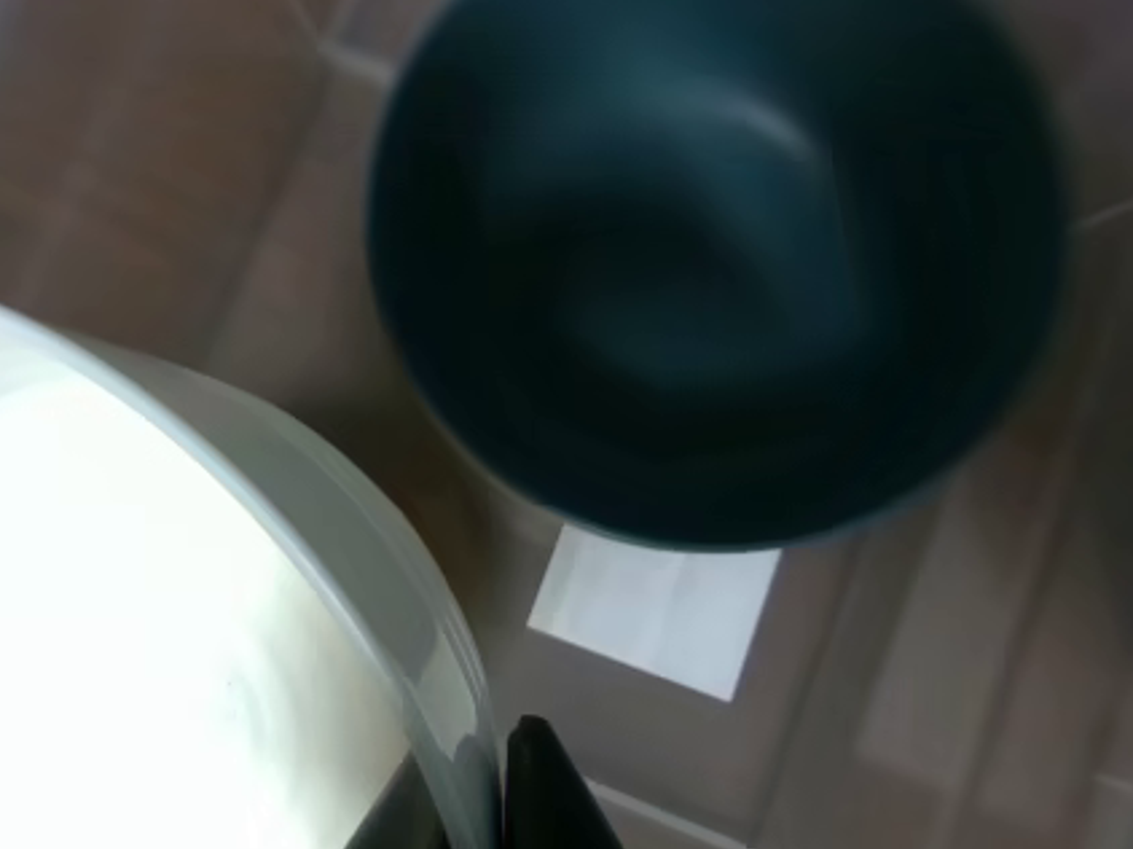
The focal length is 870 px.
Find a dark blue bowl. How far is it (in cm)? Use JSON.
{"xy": [718, 208], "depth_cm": 27.7}
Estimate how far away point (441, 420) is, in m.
0.210
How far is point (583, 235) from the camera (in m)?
0.279
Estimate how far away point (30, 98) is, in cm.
32.7
